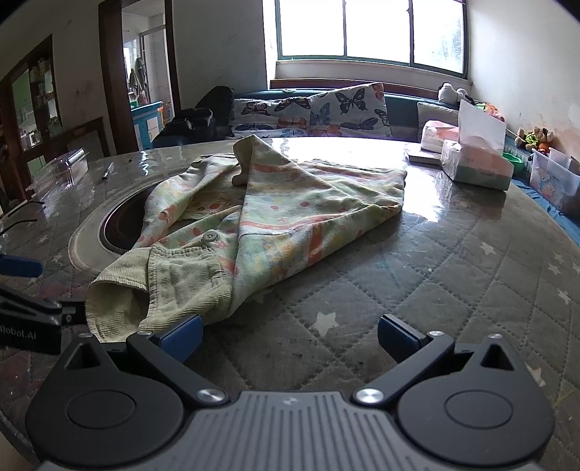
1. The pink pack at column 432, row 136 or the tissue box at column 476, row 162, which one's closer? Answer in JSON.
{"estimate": "tissue box"}
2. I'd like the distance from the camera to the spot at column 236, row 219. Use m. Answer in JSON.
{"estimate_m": 0.274}
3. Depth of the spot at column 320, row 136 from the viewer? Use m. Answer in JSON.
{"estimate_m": 1.763}
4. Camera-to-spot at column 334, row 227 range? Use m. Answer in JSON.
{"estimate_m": 0.244}
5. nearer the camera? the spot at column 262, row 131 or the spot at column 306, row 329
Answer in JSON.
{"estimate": "spot at column 306, row 329"}
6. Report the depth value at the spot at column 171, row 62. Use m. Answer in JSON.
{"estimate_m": 1.829}
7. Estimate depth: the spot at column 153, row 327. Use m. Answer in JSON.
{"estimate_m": 0.130}
